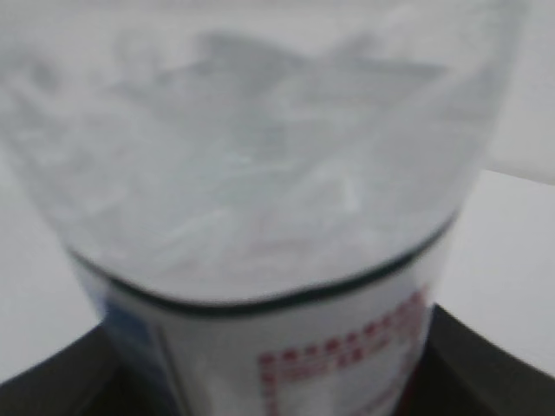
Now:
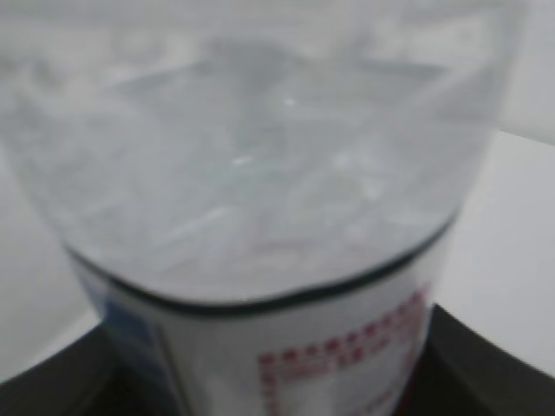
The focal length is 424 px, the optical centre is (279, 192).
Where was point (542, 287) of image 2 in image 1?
[462, 308]
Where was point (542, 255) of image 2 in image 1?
[461, 275]
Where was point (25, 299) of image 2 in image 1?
out of view
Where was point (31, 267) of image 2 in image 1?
out of view
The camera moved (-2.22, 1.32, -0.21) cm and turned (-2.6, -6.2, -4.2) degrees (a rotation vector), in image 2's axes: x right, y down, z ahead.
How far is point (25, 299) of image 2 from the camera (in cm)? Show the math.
Same point in image 1: out of view, so can't triangulate
Depth by eye: about 25.3 cm
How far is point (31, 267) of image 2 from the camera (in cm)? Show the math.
Same point in image 1: out of view, so can't triangulate
Depth by eye: about 27.2 cm
